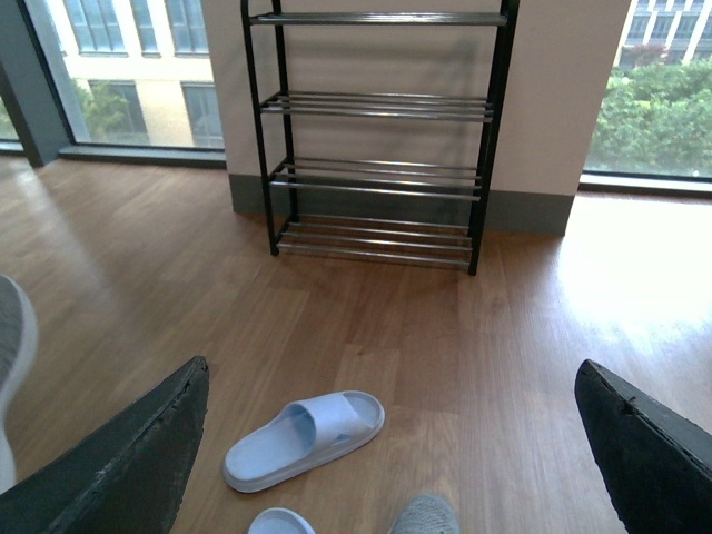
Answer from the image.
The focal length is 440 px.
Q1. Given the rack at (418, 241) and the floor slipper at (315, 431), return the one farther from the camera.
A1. Probably the rack.

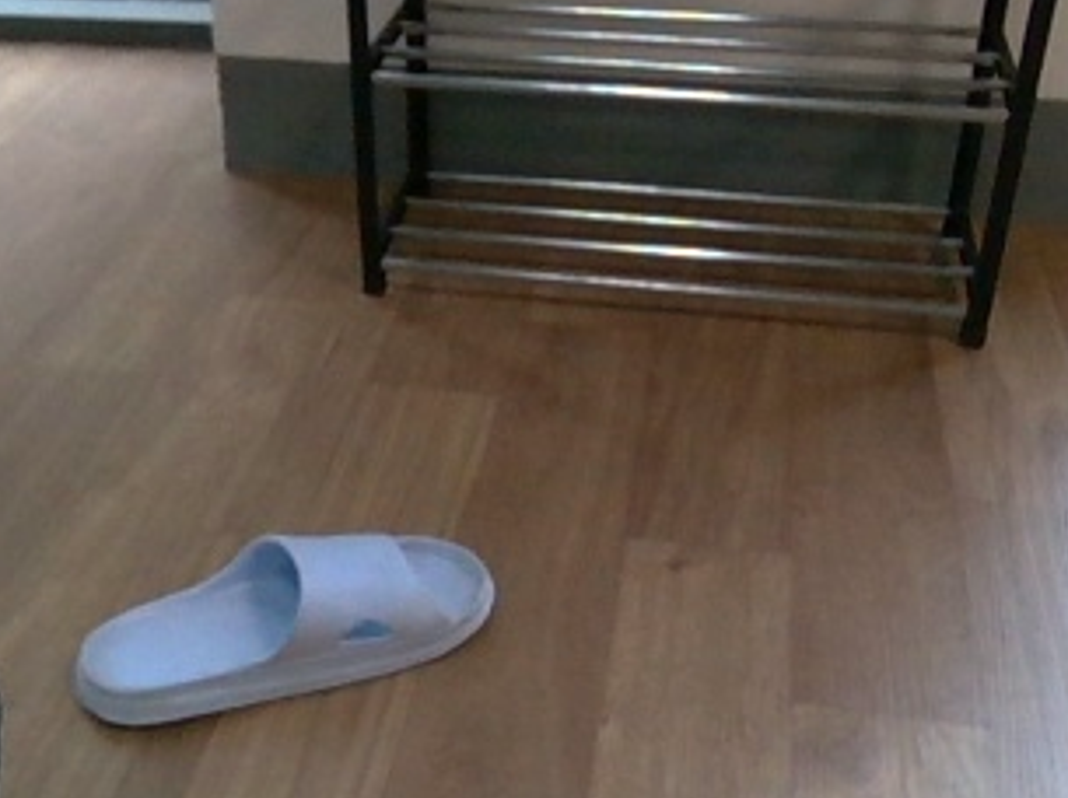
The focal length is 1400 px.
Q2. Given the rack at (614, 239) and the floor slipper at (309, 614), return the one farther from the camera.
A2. Probably the rack.

